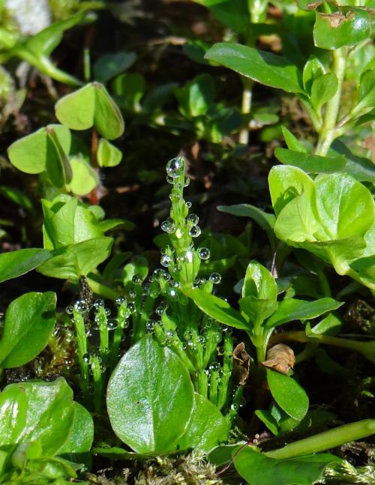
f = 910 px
Operator: Which one's further back, the plant stem at (332,104) or the green leaf at (150,396)?
Robot: the plant stem
Operator: Give me the width of the green leaf at (150,396), please. (Unit: centimeters)
Robot: 1.4 centimeters
Operator: How far does the dead leaf fragment at (241,363) sit from the plant stem at (332,104)? (Unit: centimeters)
Robot: 5.8 centimeters
